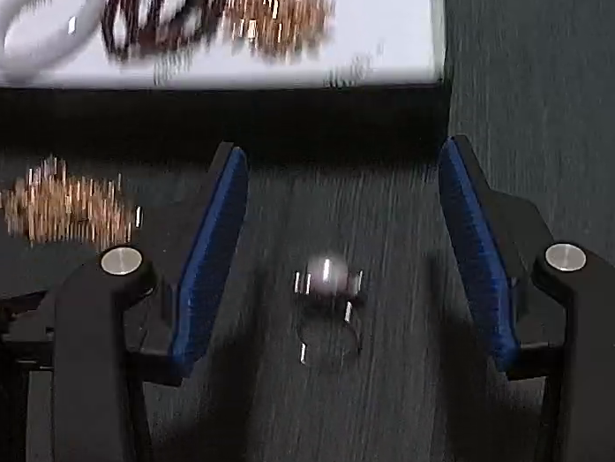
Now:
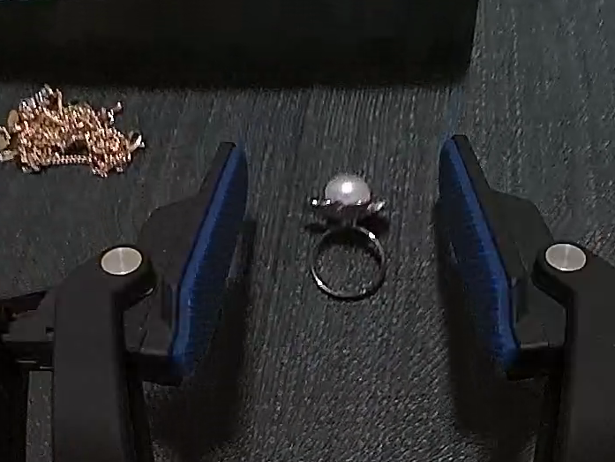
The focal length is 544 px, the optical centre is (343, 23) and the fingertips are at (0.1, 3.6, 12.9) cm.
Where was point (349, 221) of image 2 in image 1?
[329, 293]
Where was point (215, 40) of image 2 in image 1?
[207, 124]
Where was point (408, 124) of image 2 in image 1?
[386, 205]
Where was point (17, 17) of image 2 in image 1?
[20, 89]
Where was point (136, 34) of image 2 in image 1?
[133, 111]
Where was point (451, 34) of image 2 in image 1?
[427, 120]
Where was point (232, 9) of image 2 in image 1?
[223, 92]
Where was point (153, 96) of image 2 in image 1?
[151, 173]
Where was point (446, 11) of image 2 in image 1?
[423, 99]
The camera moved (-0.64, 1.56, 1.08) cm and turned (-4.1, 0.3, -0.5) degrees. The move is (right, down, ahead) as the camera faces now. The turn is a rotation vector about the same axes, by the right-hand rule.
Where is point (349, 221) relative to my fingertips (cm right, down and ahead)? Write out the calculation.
In image 1: (329, 293)
Lens distortion: too large to triangulate
Depth by eye ≈ 12.8 cm
Right of the camera ≈ 0.1 cm
Down from the camera ≈ 4.9 cm
Offset = (right, down, depth) - fingertips = (0.1, 4.9, 12.8) - (0.1, 3.6, 12.9) = (0.0, 1.3, -0.1) cm
If I closed now, would that point be between the fingertips? maybe
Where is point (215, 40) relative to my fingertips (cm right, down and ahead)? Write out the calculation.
In image 1: (207, 124)
Lens distortion: too large to triangulate
Depth by eye ≈ 16.3 cm
Right of the camera = (x - centre x) * depth / focal length = (215 - 343) * 16.3 / 544 = -3.8 cm
Down from the camera = (y - centre y) * depth / focal length = (40 - 23) * 16.3 / 544 = 0.5 cm
Offset = (right, down, depth) - fingertips = (-3.8, 0.5, 16.3) - (0.1, 3.6, 12.9) = (-3.9, -3.1, 3.4) cm
If I closed now, would that point be between the fingertips? no
